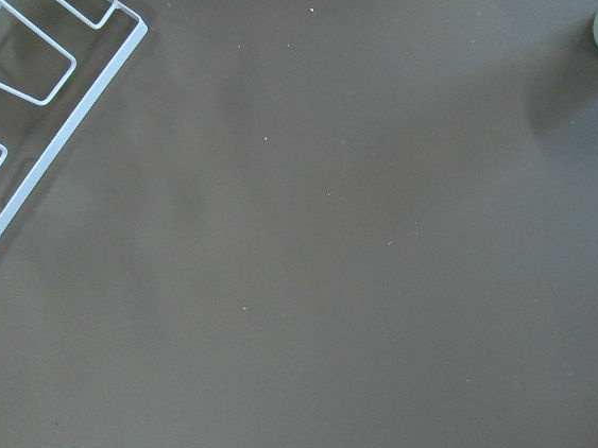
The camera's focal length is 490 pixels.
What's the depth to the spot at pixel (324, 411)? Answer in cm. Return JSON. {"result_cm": 36.6}
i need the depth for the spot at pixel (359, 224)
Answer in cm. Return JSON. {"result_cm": 37.9}
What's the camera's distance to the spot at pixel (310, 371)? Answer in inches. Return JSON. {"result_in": 14.5}
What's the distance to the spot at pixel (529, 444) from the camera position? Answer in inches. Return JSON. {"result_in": 14.1}
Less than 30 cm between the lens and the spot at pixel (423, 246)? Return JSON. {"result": false}
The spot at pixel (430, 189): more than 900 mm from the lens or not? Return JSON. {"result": false}
